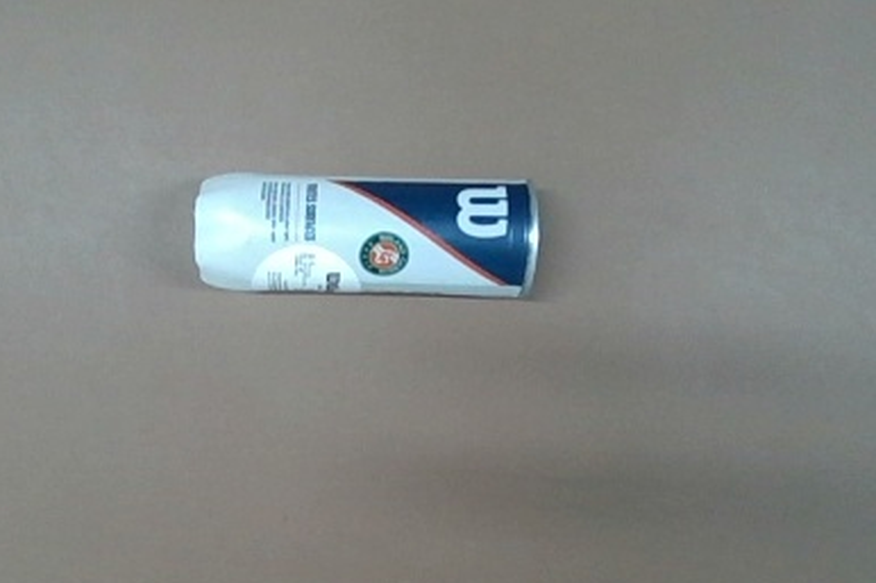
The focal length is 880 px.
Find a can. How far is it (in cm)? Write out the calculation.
Location: (273, 234)
Edges: (195, 231), (538, 238)
Size in pixels = √((538 − 195)² + (238 − 231)²) = 343 px
Real size ≈ 21.3 cm
Distance from the camera = focal length × real size / size in pixels = 880 × 21.3 / 343 = 54.6 cm
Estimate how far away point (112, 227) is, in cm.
61.2
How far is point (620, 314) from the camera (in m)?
0.617
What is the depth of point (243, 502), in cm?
63.4
